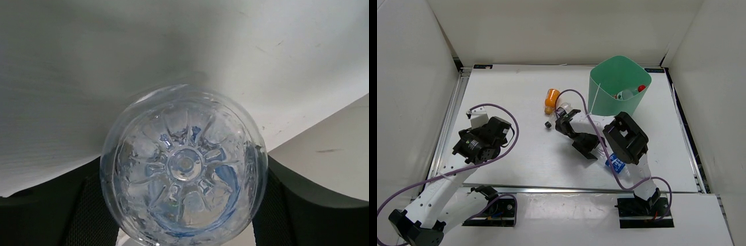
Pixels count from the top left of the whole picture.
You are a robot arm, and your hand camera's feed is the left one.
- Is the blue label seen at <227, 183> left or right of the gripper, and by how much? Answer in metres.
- Right: 0.02 m.
